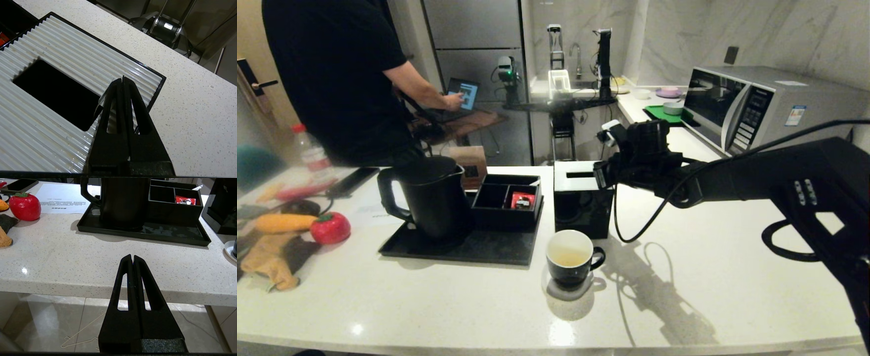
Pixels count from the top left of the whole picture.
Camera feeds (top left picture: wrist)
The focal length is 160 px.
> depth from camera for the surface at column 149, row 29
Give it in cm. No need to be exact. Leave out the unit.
138
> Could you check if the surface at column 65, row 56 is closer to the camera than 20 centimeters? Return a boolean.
true
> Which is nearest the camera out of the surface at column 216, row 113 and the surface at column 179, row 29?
surface at column 216, row 113
